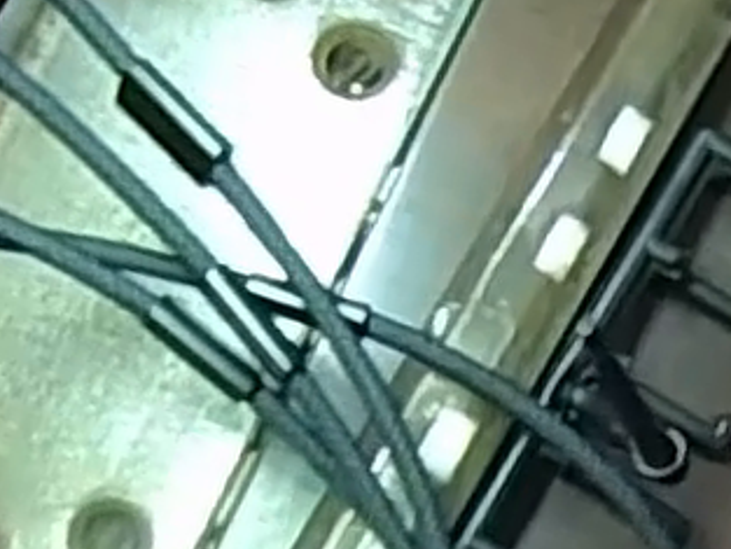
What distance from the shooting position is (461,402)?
0.813 feet

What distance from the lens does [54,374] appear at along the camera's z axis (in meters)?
0.27

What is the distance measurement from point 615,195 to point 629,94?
0.02 meters

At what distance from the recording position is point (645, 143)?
0.26 meters

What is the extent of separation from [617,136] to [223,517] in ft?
0.30

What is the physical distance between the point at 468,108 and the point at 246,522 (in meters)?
0.08

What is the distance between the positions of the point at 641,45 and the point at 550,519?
0.269ft

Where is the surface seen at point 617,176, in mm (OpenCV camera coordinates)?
(42, -16, 260)

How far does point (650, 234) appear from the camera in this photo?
0.26 meters

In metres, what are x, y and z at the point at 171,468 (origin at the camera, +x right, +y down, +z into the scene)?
(-0.033, 0.033, 0.266)

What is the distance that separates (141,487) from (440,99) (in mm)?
87

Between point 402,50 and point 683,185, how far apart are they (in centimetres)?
5.9

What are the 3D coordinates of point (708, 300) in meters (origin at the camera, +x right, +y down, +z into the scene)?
(0.060, 0.004, 0.270)

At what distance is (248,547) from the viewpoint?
262 mm

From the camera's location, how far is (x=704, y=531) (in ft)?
0.86

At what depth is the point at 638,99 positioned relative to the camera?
0.26m

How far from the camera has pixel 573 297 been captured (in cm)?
25.5

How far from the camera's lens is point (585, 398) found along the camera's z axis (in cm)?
25.2
